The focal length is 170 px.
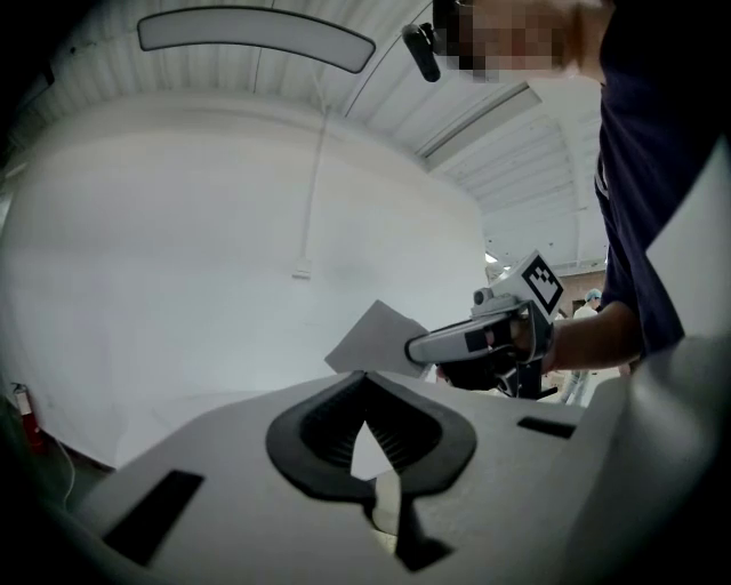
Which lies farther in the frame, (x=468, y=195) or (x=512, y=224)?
(x=512, y=224)

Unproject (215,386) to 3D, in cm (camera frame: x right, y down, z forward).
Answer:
(-63.6, 40.9, 54.2)

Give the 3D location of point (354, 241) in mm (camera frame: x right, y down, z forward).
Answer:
(-55, -271, 922)

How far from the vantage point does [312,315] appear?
782 millimetres

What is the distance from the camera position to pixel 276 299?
71.2cm

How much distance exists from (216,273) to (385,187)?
43.52 inches

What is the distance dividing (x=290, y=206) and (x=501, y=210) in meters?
2.839

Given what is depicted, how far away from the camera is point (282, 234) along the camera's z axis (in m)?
0.741

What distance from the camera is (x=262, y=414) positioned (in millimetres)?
60

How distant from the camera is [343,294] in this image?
2.843 feet

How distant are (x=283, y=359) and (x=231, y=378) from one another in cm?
24.9

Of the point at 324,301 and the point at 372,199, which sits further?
the point at 372,199

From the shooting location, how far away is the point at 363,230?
3.144 feet

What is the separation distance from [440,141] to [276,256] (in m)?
1.626

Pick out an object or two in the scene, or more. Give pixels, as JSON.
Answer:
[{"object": "cloth", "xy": [371, 339]}]

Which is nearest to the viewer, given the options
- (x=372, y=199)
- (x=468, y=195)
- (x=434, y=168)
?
(x=372, y=199)

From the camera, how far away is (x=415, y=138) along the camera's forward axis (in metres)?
1.187

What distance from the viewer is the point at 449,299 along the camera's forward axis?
1.298 meters
